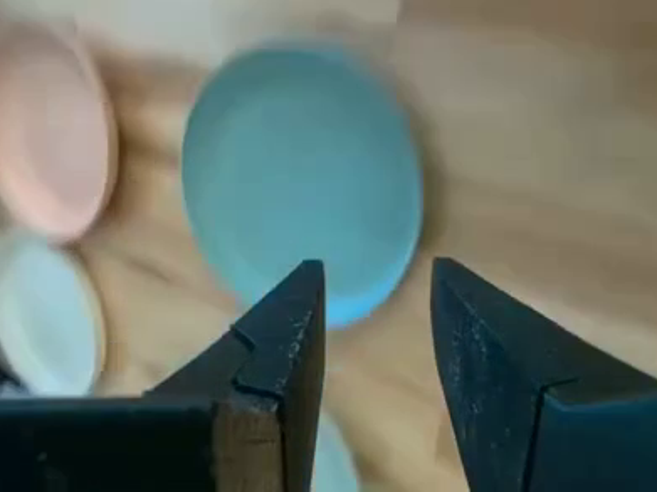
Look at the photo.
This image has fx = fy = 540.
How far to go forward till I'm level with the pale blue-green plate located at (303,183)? 0.250 m
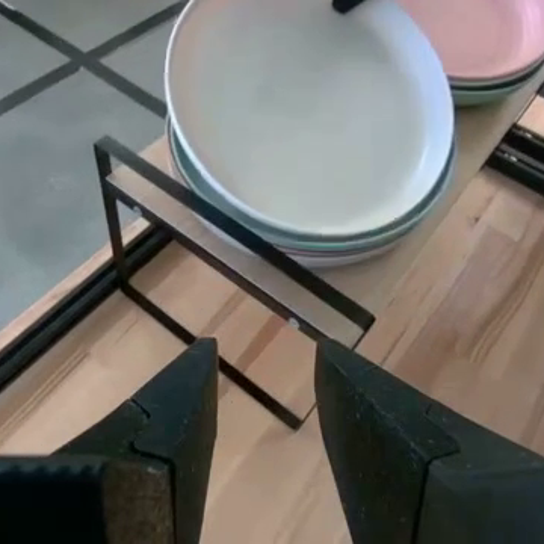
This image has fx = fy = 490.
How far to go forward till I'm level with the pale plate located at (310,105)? 0.270 m
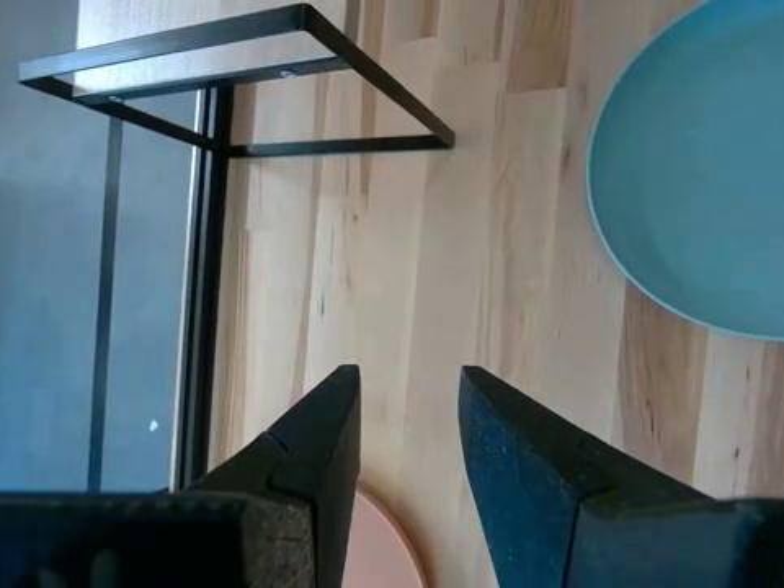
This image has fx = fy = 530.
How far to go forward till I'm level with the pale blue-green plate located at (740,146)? 0.202 m
